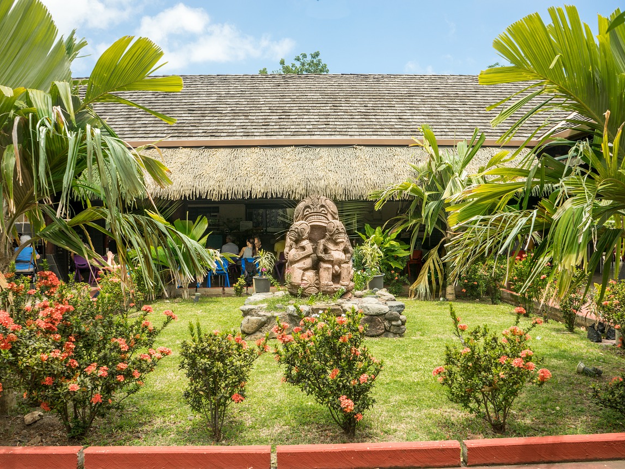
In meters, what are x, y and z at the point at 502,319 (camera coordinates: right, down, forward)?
(3.04, 1.36, 7.79)

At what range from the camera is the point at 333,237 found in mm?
8088

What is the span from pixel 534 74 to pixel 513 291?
20.6 ft

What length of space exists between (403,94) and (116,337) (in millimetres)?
12881

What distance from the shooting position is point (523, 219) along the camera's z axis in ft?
11.2

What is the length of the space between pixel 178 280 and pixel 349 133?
377 inches

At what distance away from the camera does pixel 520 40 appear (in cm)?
357

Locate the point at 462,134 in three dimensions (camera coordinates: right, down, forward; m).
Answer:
(3.99, -2.65, 12.97)

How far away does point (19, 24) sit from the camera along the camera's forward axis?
3.67 metres

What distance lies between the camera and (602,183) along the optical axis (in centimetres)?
313

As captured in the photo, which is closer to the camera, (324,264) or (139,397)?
(139,397)

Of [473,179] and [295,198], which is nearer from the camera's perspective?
[473,179]

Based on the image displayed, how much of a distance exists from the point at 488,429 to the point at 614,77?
8.97 feet

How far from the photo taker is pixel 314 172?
11.3m

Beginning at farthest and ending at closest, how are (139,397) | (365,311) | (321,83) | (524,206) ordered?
(321,83), (365,311), (139,397), (524,206)

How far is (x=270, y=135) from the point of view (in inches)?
507

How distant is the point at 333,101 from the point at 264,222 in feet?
13.9

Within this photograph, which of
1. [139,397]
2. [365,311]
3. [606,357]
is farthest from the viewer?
[365,311]

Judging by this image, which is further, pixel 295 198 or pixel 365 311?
pixel 295 198

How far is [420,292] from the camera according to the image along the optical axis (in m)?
9.82

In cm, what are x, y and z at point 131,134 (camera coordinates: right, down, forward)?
(-475, -262, 1298)

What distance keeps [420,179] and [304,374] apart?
763 centimetres

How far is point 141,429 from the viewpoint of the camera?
374cm
